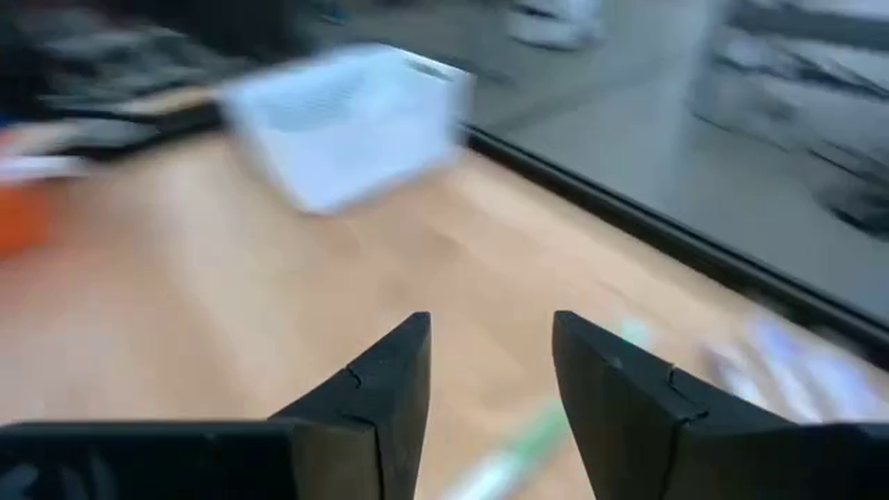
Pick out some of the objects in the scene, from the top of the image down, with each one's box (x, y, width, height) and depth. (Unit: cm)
1. white plastic basket: [221, 44, 253, 170]; 36.0 cm
2. orange object: [0, 183, 50, 75]; 37.4 cm
3. green marker: [443, 401, 127, 99]; 22.0 cm

